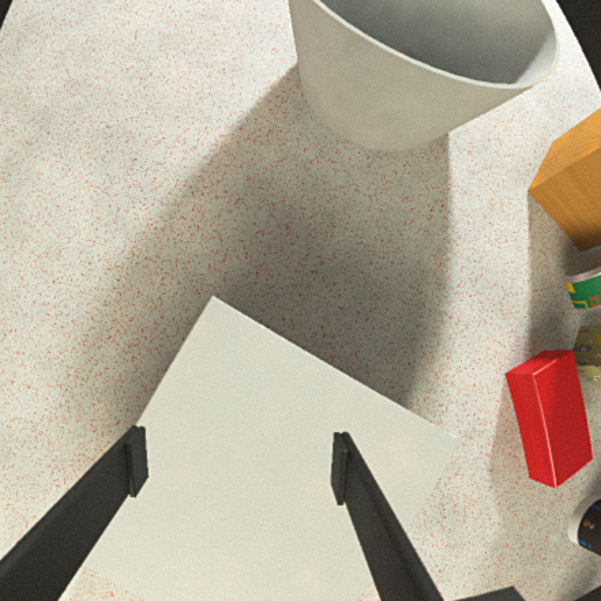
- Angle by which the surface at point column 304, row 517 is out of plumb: 90°
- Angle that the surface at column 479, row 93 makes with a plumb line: 9°
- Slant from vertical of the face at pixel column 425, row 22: 13°
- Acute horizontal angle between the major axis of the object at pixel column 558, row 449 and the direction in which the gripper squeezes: 70°
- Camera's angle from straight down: 11°
